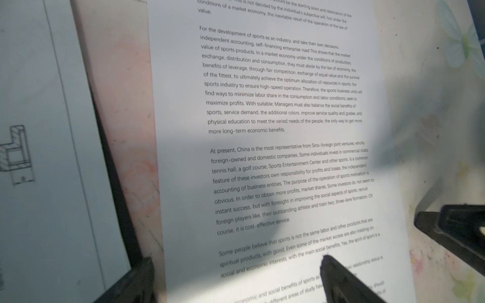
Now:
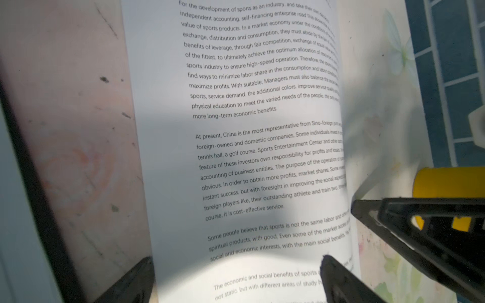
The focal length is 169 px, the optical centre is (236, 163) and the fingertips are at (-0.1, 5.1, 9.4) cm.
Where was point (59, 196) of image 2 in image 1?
[134, 200]
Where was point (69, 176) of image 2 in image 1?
[141, 184]
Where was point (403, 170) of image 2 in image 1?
[473, 176]
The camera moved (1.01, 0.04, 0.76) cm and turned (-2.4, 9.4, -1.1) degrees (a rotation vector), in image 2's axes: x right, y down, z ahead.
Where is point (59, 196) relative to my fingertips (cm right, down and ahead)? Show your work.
In image 1: (134, 200)
Lens distortion: small
Corrected for the turn = (134, 200) rotated by (2.4, -9.4, 1.1) degrees = (92, 194)
Parallax in x = 92 - 59 = 33 px
Pixels from centre = 92 - 236 = -144 px
Depth = (focal length * move right - pixels from centre * move ahead) / parallax = (169 * 1.01 - (-144) * 0.76) / 33 = (170.69 - (-109.44)) / 33 = 280.13 / 33 = 8.5 cm
Right of the camera: about -8.9 cm
Down from the camera: about 1.5 cm
Offset = (right, down, depth) - fingertips = (-8.9, 1.5, 8.5) - (-0.1, 5.1, 9.4) = (-8.8, -3.6, -0.9) cm
Is that point where the fingertips would close? no
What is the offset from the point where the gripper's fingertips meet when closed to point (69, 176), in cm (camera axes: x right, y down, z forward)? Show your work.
In image 1: (141, 184)
Lens distortion: small
Corrected for the turn = (141, 184) rotated by (2.4, -9.4, 1.1) degrees = (101, 177)
Parallax in x = 101 - 69 = 32 px
Pixels from centre = 101 - 236 = -135 px
Depth = (focal length * move right - pixels from centre * move ahead) / parallax = (169 * 1.01 - (-135) * 0.76) / 32 = (170.69 - (-102.6)) / 32 = 273.29 / 32 = 8.5 cm
Right of the camera = (x - centre x) * depth / focal length = (69 - 236) * 8.5 / 169 = -8.4 cm
Down from the camera = (y - centre y) * depth / focal length = (176 - 163) * 8.5 / 169 = 0.7 cm
Offset = (right, down, depth) - fingertips = (-8.4, 0.7, 8.5) - (-0.1, 5.1, 9.4) = (-8.3, -4.4, -0.9) cm
Is that point where the fingertips would close? no
